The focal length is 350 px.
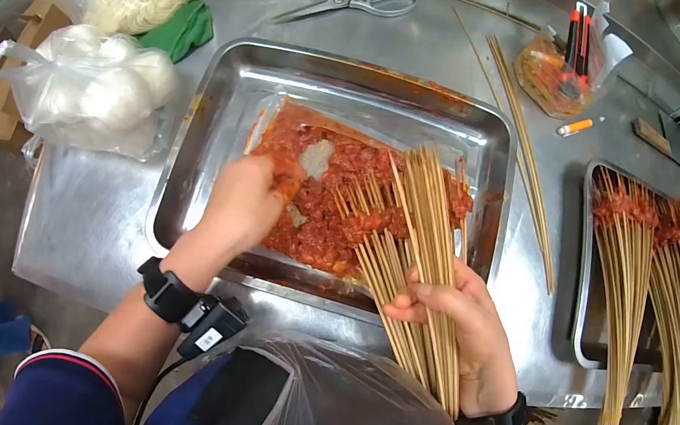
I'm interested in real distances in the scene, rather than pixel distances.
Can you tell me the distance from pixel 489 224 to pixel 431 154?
165mm

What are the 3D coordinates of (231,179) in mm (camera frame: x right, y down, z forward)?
(-94, -30, 300)

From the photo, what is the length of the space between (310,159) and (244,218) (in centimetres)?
16.4

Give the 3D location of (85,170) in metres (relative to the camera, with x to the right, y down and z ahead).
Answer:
(-0.354, -0.071, 0.401)

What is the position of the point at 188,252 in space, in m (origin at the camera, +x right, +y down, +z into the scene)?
(-0.124, 0.031, 0.269)

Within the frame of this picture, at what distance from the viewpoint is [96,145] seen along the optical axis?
0.348 m

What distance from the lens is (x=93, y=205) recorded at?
391mm

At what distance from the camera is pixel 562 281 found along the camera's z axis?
41.6cm

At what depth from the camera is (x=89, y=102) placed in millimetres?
290

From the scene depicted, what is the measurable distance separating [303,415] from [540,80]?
512 mm

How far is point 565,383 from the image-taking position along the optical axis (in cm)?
38.1

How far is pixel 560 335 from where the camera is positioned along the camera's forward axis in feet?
1.304

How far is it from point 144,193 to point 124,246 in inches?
2.91

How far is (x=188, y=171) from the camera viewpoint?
1.268ft

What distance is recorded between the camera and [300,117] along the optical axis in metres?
0.409

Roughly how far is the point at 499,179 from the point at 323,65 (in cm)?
26.0

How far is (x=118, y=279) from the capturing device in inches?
14.71
